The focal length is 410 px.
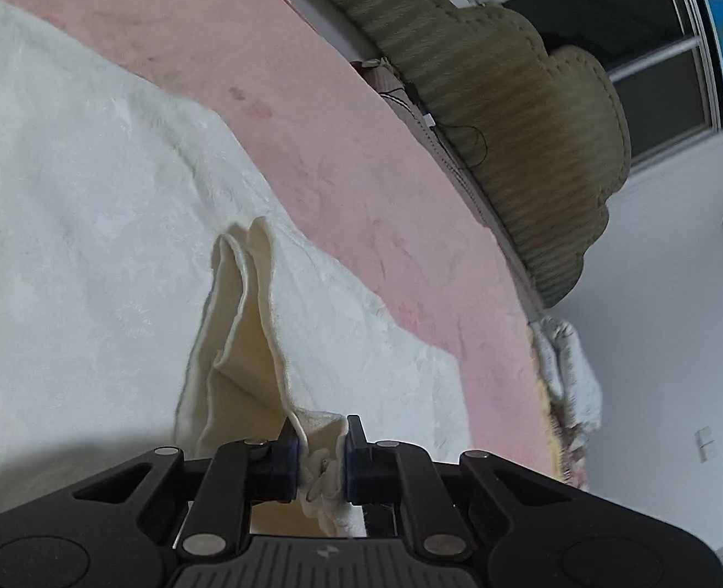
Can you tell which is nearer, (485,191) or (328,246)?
(328,246)

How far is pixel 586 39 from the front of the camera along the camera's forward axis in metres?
1.296

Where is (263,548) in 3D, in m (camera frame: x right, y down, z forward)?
(-0.016, 0.042, 0.057)

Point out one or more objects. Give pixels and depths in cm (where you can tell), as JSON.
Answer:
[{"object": "olive padded headboard", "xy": [511, 120], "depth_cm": 150.2}, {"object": "pink bed", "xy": [342, 142], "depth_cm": 42.7}, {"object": "dark window", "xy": [661, 44]}, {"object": "rumpled white-and-yellow cloth", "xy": [566, 367], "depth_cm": 110.4}]

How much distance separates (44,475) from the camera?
0.086 meters

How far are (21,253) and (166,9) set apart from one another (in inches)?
10.50

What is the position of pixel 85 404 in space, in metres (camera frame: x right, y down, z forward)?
(-0.089, 0.034, 0.107)

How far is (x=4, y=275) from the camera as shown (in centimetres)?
9.4

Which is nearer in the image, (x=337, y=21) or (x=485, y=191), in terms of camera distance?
(x=337, y=21)

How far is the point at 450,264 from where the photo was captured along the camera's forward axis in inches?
22.47

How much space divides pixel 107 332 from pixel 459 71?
1.567m

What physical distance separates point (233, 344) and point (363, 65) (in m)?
1.347

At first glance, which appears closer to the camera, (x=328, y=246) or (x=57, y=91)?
(x=57, y=91)

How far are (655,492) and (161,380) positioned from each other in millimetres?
2269

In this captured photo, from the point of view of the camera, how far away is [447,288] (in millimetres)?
508

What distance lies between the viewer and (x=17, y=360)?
92 mm

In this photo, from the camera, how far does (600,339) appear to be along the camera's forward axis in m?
2.118

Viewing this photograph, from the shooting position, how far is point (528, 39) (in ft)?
4.053
